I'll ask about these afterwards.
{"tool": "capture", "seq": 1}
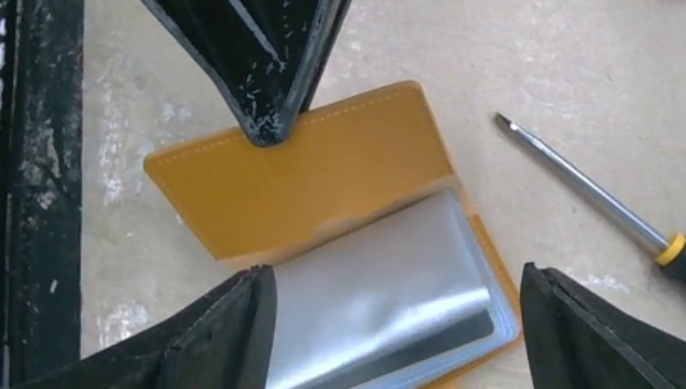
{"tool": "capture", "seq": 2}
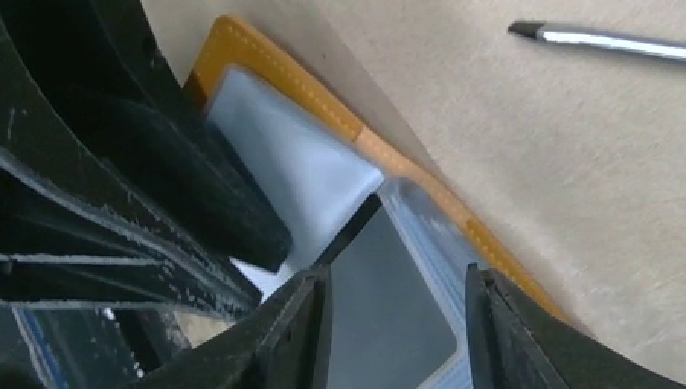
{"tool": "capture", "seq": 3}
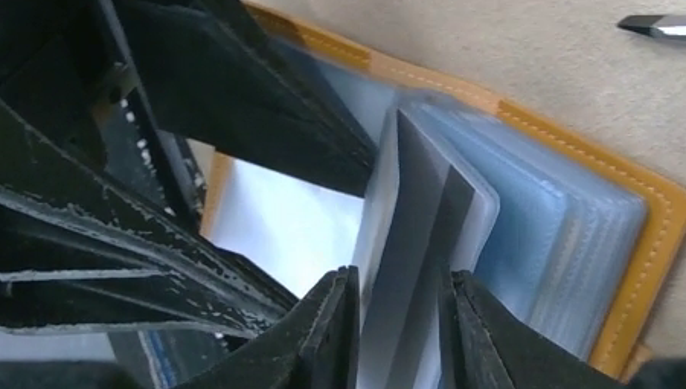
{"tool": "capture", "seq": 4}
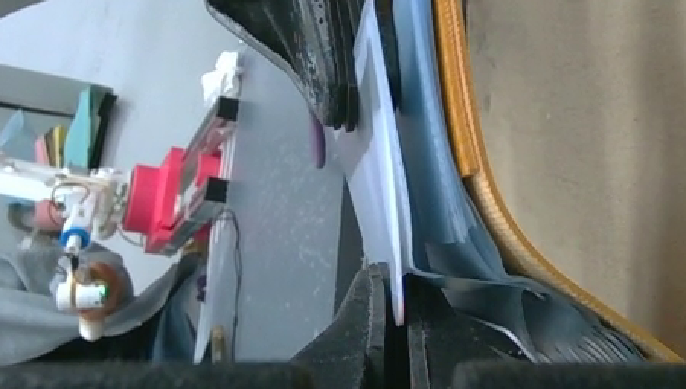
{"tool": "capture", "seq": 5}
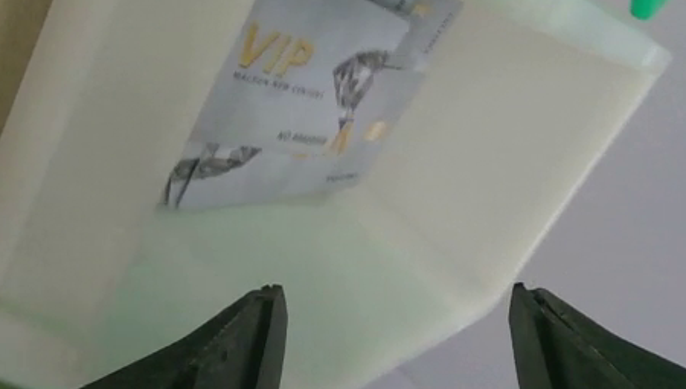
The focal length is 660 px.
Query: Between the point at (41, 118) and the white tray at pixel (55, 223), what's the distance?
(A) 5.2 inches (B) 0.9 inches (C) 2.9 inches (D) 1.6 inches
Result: B
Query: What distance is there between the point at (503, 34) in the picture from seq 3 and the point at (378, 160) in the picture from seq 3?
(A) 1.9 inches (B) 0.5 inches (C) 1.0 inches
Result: A
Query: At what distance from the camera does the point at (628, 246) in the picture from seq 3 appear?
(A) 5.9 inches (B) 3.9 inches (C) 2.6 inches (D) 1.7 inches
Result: A
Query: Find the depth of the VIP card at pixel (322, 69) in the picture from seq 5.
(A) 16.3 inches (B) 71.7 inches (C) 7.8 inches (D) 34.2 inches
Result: C
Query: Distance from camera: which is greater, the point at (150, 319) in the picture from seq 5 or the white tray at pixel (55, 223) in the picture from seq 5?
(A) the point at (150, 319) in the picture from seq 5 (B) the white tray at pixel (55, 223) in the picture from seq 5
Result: A
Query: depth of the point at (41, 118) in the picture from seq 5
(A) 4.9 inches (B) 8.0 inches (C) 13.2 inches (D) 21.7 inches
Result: A
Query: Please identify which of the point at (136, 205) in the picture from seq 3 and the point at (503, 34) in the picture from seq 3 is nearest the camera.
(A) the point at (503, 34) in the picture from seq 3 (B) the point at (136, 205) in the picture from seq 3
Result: B
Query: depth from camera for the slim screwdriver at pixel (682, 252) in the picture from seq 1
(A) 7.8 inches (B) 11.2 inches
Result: B
